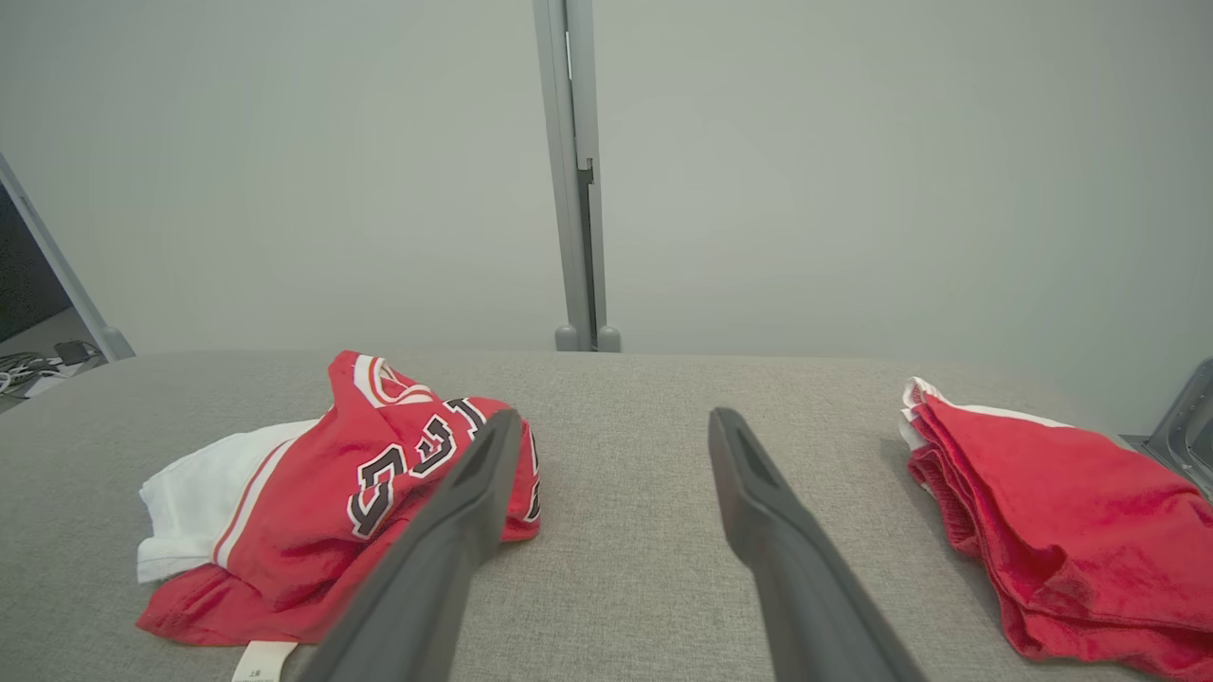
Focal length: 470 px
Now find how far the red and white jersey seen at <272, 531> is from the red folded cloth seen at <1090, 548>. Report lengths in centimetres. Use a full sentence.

As the crow flies, the red folded cloth seen at <1090, 548> to the red and white jersey seen at <272, 531> is 38.8 centimetres.

